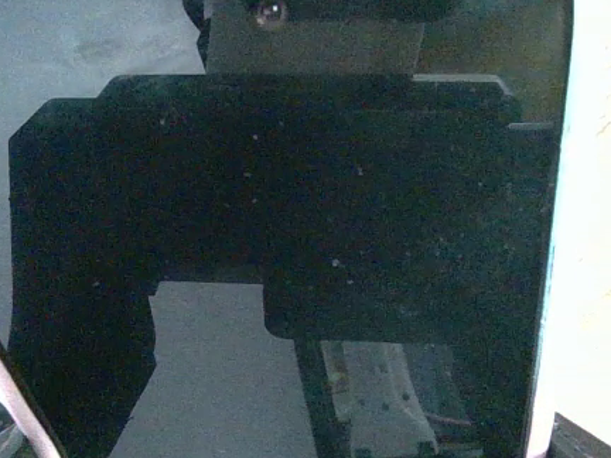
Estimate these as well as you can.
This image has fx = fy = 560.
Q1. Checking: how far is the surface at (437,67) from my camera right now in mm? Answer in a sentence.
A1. It's roughly 62 mm from the lens.

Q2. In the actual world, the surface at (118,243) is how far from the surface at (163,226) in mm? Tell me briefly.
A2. Close to 7 mm.

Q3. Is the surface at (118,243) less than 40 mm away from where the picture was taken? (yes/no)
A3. no

